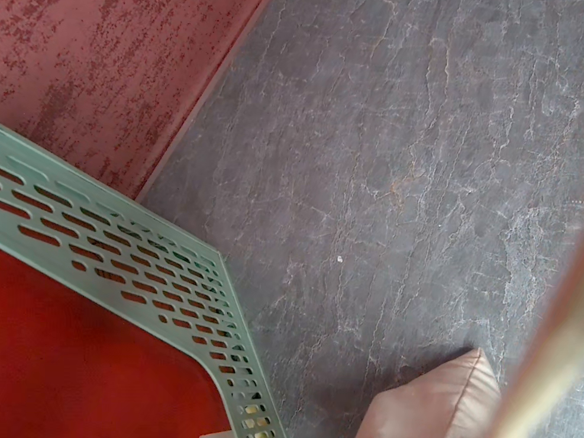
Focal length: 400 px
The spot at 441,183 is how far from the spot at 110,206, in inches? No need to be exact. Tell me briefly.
The real-world distance between the spot at 110,206 and the spot at 441,183 is approximately 12 inches.
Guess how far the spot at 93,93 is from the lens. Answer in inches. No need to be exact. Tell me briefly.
The spot at 93,93 lies at roughly 20 inches from the camera.
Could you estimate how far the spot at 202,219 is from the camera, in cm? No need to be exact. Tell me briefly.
In camera coordinates, the spot at 202,219 has a depth of 52 centimetres.
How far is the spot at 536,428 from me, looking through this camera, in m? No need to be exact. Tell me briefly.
The camera is separated from the spot at 536,428 by 0.30 metres.
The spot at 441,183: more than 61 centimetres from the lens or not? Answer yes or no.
No
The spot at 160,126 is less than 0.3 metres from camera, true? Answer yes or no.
No
